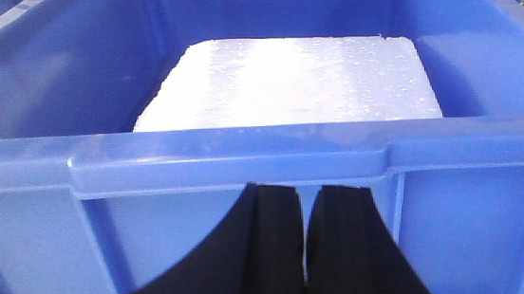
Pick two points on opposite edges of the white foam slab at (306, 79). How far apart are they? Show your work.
Physical size ≈ 24.3 cm
Edge pixels: (159, 87), (427, 74)
Size in the image = √((427 − 159)² + (87 − 74)²) = 268 px
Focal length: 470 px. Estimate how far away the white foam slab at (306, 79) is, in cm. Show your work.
Distance = focal length × physical size ÷ size in the image = 470 × 24.3 ÷ 268 = 42.6 cm
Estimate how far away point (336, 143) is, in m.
0.177
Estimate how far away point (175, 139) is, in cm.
18.4
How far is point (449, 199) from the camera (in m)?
0.213
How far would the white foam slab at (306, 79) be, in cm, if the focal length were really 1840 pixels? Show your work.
Distance = focal length × physical size ÷ size in the image = 1840 × 24.3 ÷ 268 = 166.8 cm
